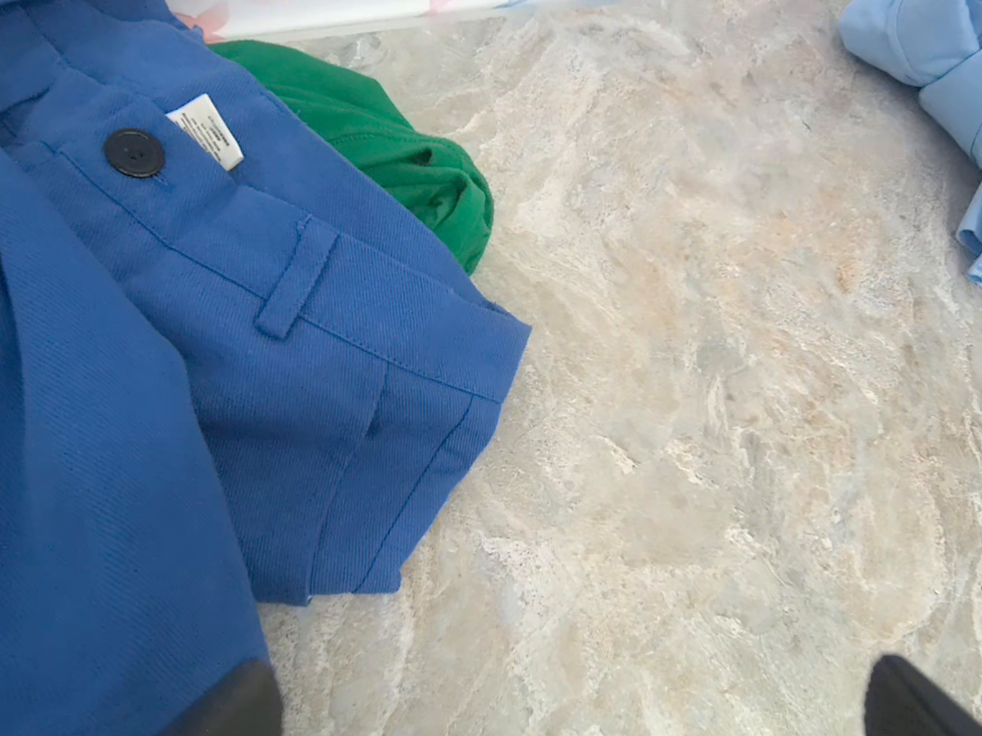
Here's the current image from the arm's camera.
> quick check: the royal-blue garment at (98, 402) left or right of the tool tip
left
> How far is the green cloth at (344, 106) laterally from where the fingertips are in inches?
left: 4.5 inches
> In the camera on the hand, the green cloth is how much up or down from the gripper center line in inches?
up: 1.9 inches
